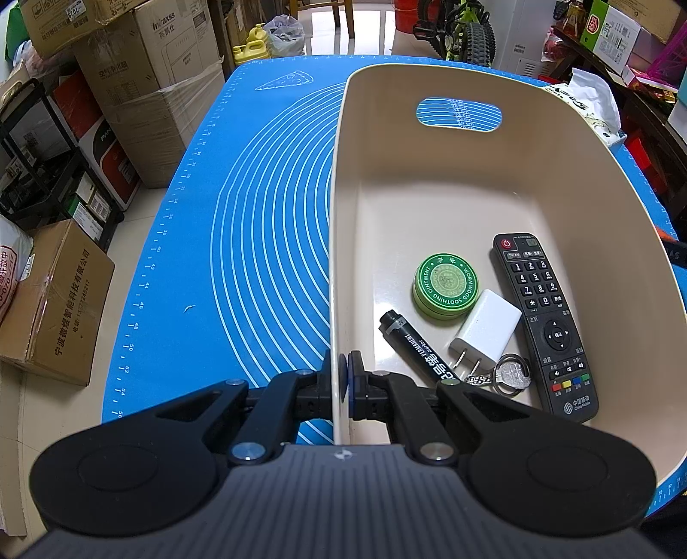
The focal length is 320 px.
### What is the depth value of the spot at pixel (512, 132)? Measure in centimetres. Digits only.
24.3

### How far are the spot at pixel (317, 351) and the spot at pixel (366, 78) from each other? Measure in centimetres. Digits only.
20.4

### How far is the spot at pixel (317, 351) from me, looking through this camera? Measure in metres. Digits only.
0.221

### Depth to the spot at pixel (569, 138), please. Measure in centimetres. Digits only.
20.2

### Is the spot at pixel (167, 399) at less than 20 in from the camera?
yes

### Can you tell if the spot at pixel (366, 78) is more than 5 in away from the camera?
yes

